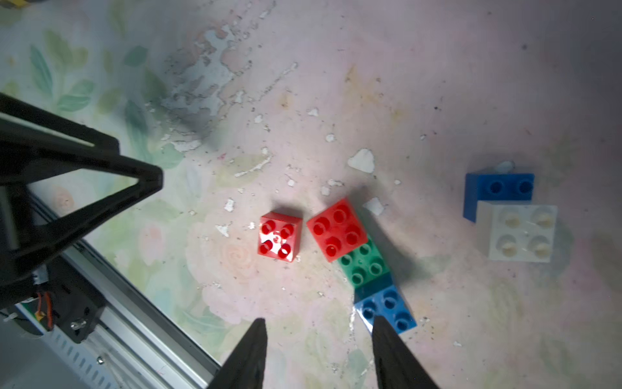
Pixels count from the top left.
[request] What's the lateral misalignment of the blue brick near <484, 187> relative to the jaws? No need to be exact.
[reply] My estimate is 4 in to the right.
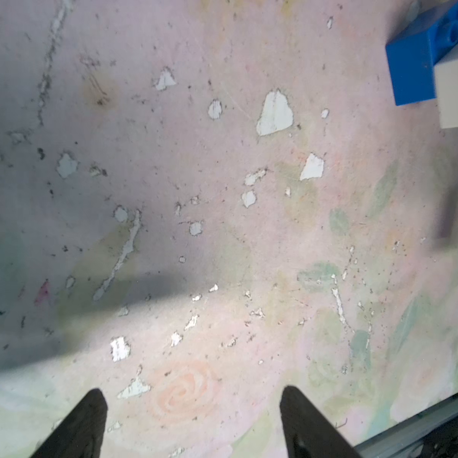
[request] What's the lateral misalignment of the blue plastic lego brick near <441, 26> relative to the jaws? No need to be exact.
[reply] My estimate is 5 in to the right.
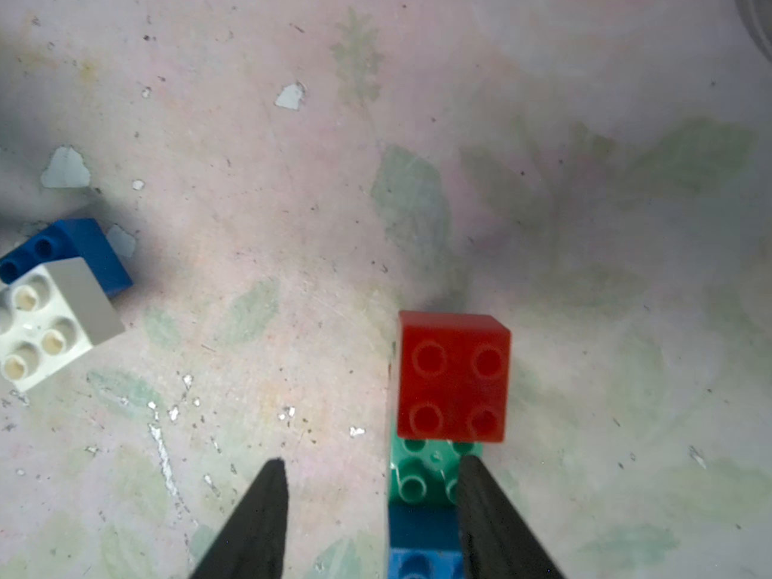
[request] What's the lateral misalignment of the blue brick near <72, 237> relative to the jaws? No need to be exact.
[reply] My estimate is 5 in to the left.
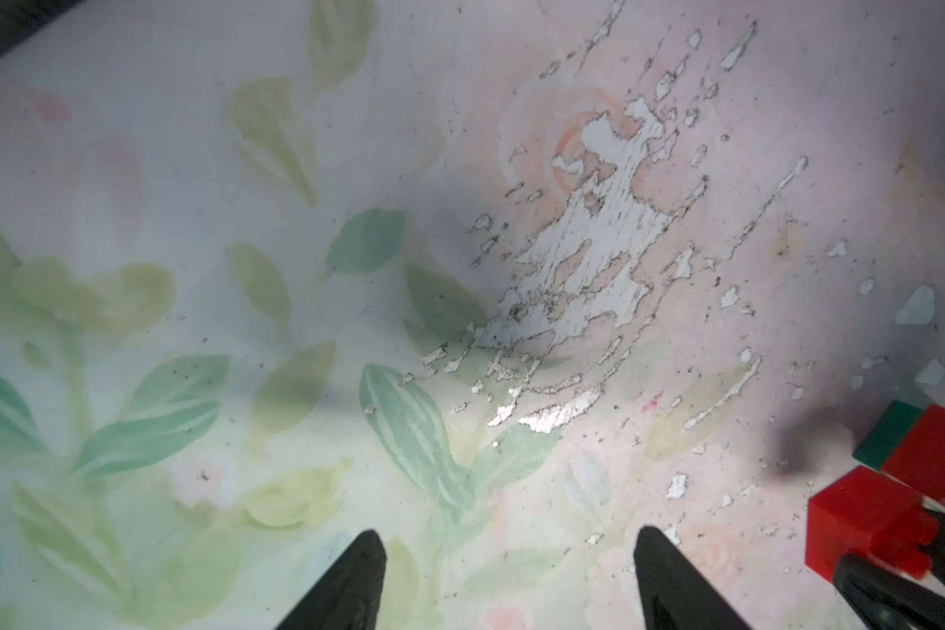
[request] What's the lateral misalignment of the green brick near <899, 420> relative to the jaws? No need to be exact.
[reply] My estimate is 7 in to the right.
